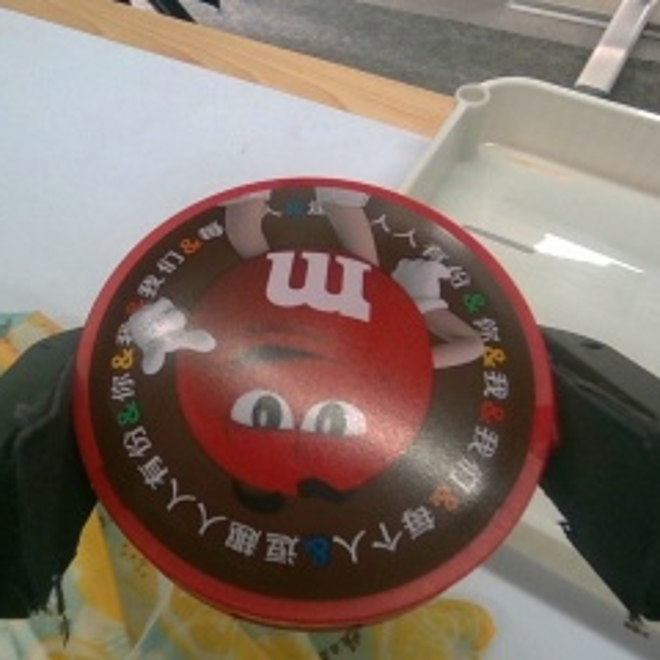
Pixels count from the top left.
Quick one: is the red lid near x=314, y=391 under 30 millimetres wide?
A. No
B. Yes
A

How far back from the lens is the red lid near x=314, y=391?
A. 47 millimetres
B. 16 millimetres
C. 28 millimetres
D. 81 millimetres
D

